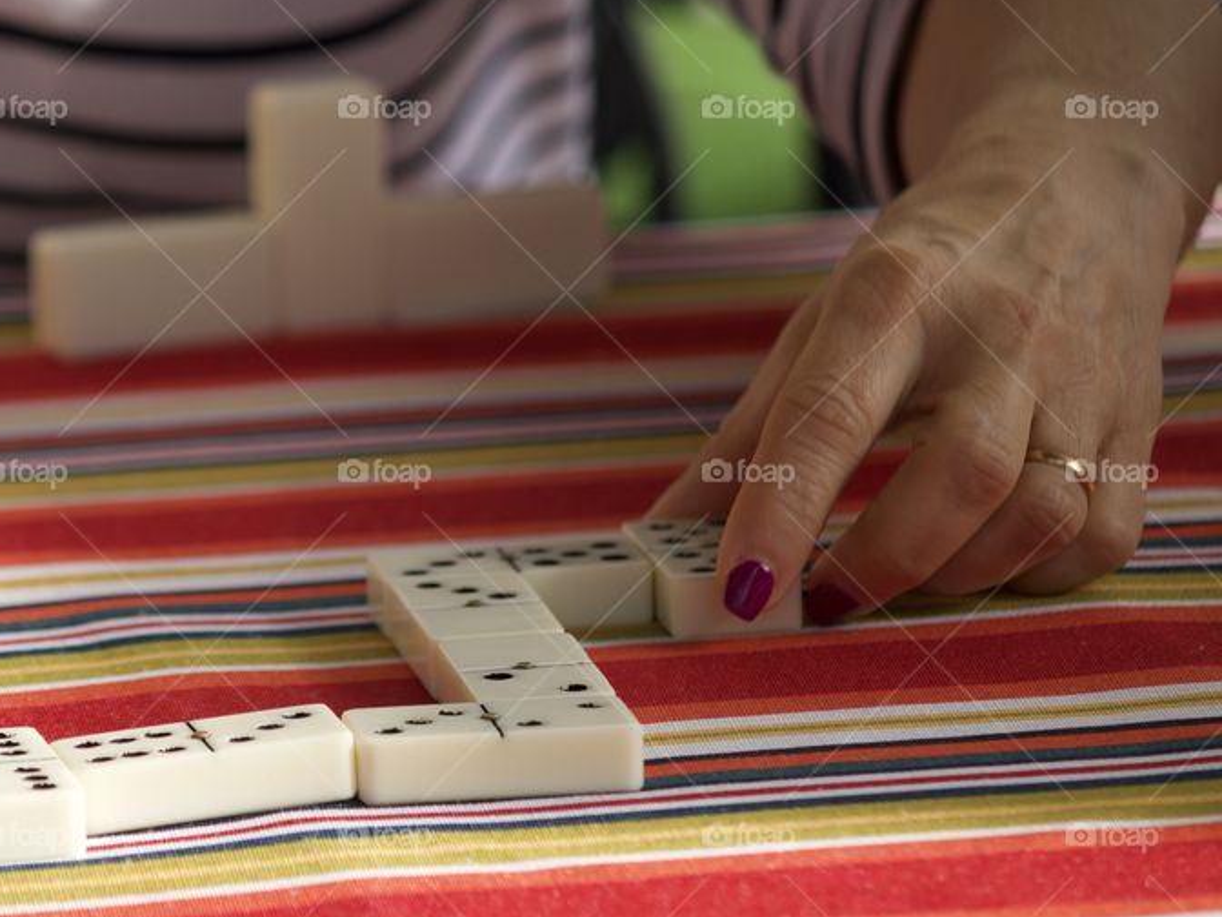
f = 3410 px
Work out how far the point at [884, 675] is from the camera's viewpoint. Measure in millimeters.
Depth: 573 millimeters.
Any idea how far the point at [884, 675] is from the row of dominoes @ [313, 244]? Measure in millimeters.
About 233 millimeters, straight-line.
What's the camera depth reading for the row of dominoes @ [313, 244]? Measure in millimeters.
Estimated at 765 millimeters.
